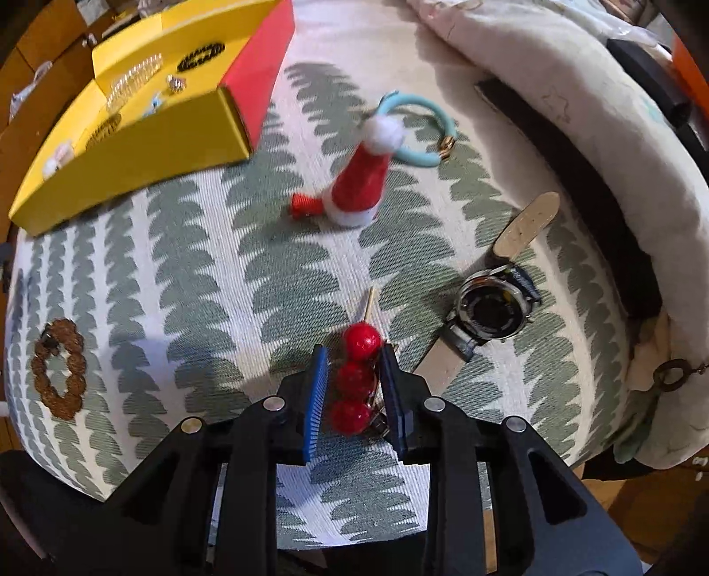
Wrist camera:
the surface at [219, 331] depth value = 13.8 cm
the surface at [370, 65] compared to the surface at [158, 275], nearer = the surface at [158, 275]
the surface at [360, 517] distance from lens = 11.7 cm
camera-nearest of the surface at [352, 202] and the surface at [500, 206] = the surface at [352, 202]
the surface at [282, 235] depth estimate = 14.5 cm
direct distance the surface at [282, 235]–the surface at [370, 65] = 18.6 cm
